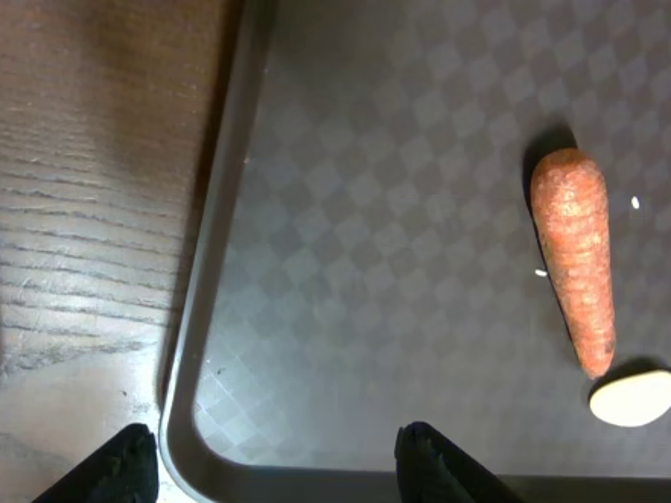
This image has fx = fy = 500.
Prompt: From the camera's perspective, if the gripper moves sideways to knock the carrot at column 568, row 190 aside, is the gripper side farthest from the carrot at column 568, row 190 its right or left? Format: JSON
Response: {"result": "left"}

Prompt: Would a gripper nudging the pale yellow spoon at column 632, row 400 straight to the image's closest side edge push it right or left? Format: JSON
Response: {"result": "right"}

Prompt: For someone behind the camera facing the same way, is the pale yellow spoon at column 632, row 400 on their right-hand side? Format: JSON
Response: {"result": "yes"}

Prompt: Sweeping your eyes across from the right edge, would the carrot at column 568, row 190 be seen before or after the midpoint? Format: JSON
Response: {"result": "before"}

